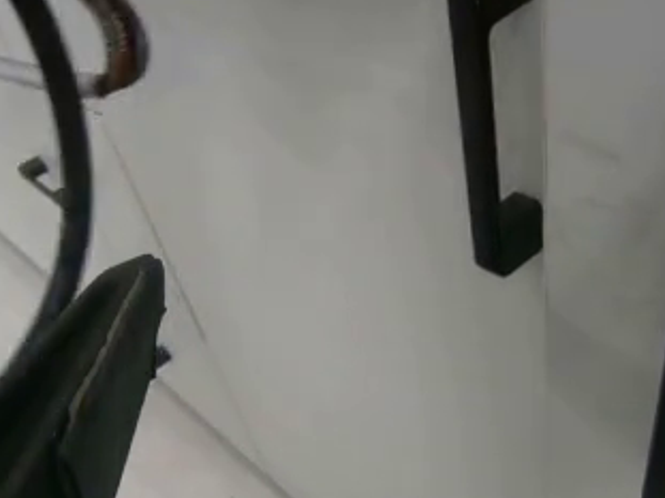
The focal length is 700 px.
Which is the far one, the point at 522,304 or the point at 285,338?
the point at 285,338
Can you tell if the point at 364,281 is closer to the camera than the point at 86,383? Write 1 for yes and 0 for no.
0
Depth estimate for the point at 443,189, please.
27.4 centimeters
